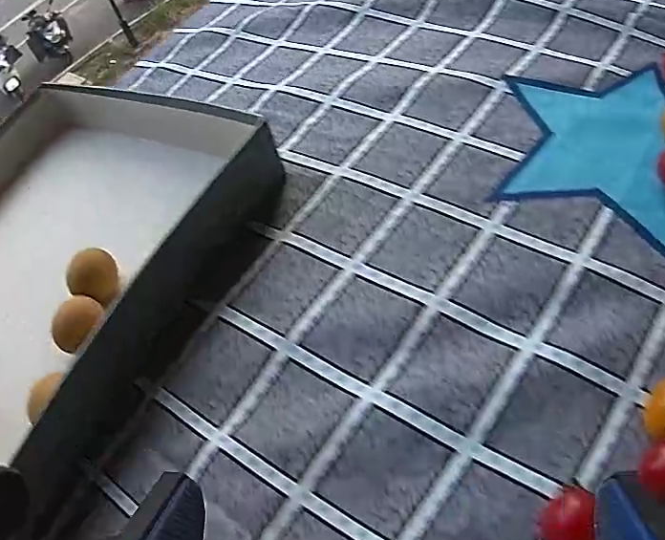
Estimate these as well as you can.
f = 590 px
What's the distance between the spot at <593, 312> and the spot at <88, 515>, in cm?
20.9 centimetres.
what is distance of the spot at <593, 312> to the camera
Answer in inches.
7.8 inches.
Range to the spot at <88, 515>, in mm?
203 millimetres.
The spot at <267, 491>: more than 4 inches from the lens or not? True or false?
True.
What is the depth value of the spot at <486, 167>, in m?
0.253 metres.
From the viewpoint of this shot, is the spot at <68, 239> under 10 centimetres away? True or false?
False.
